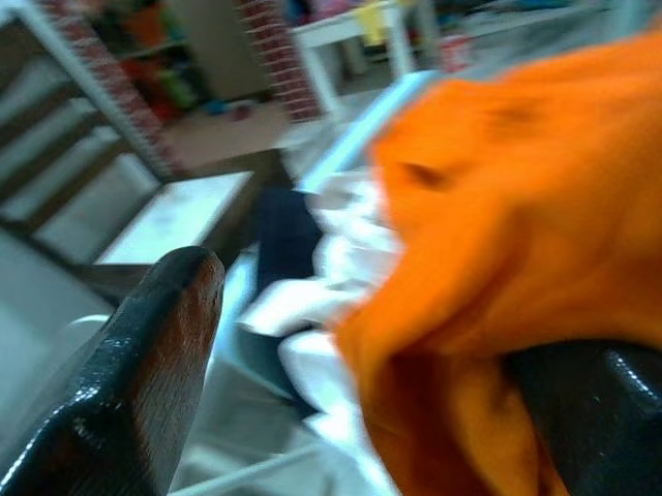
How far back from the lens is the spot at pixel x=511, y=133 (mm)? 86
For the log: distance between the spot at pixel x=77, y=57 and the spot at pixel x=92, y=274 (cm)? 54.8
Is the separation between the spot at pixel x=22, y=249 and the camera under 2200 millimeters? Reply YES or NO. YES
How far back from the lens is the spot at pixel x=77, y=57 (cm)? 103.6
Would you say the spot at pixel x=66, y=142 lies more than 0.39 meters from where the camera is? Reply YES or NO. YES
